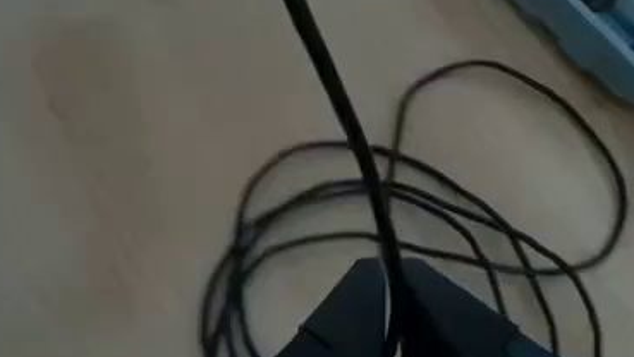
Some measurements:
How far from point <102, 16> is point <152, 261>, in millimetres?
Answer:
92 mm.
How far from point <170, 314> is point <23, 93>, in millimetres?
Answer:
90 mm.
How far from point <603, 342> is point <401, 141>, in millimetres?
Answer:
89 mm.
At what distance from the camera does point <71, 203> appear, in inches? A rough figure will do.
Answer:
7 in.
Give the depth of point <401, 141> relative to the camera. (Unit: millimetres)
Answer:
187 mm.
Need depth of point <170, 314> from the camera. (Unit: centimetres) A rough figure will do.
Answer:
16 cm.
